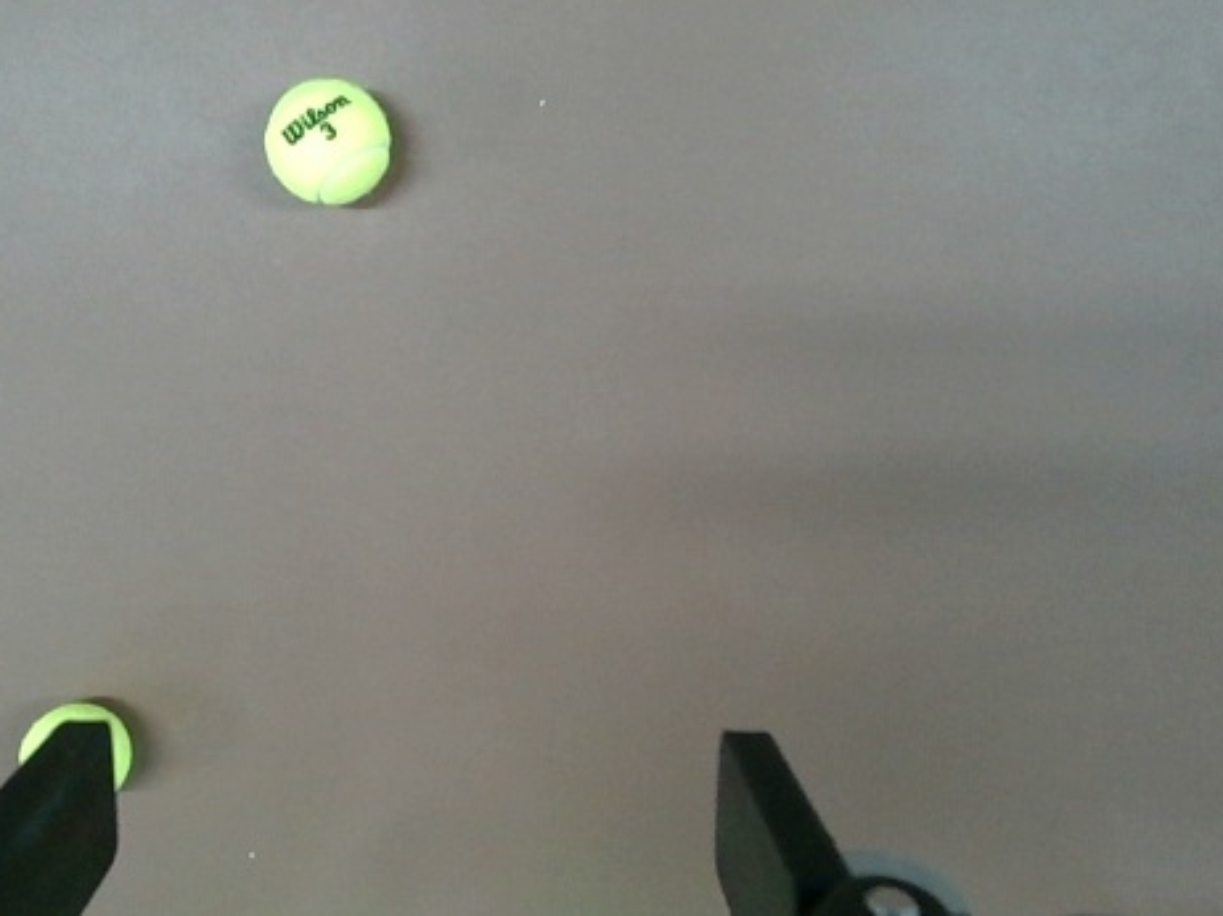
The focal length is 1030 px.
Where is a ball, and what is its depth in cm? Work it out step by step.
Location: (329, 136)
Edge pixels: (266, 142), (390, 142)
Apparent size = 390 - 266 = 124 px
Physical size: about 6.7 cm
Distance from the camera = focal length * physical size / apparent size = 1030 * 6.7 / 124 = 55.7 cm
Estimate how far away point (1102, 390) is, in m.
0.616
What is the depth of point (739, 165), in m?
0.599
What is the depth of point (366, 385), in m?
0.632
